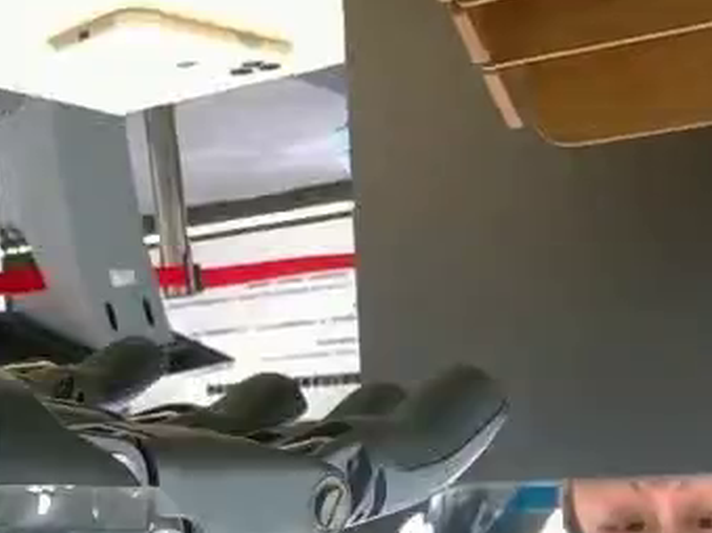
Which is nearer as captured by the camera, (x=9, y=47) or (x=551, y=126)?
(x=551, y=126)

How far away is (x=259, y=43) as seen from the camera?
0.547 m

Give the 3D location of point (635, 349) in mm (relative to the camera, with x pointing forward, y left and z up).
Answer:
(315, -92, -27)

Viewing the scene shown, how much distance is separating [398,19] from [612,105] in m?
0.161

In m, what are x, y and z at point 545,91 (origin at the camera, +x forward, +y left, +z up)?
(0.228, -0.046, 0.044)

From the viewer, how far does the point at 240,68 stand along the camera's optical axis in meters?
0.579

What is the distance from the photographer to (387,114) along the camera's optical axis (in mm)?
358

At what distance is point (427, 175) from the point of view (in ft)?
1.142

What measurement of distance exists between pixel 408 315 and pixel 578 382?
64 mm

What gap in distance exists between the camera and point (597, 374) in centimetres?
31.8

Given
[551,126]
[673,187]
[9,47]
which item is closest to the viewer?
[551,126]

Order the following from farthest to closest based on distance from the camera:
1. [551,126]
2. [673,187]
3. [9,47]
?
[9,47], [673,187], [551,126]

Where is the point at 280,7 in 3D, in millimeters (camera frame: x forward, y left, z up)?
(496, 43, 145)

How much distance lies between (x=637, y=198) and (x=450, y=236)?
6.6 centimetres

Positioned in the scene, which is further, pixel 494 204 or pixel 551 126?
pixel 494 204

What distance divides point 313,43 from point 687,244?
323 millimetres

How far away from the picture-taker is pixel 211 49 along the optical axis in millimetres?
526

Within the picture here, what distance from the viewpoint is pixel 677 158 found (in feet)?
1.054

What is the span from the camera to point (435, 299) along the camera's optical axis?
34.0 cm

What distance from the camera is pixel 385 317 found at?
13.54 inches

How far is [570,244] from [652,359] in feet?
0.154
